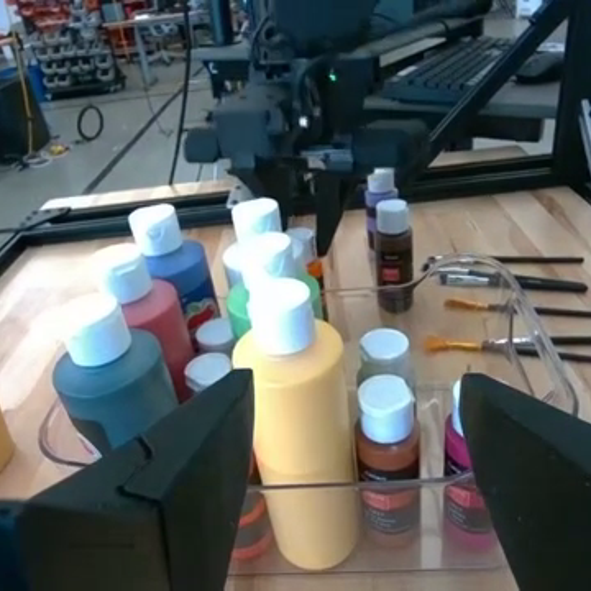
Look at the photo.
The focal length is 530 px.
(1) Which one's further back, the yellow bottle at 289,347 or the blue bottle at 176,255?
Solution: The blue bottle.
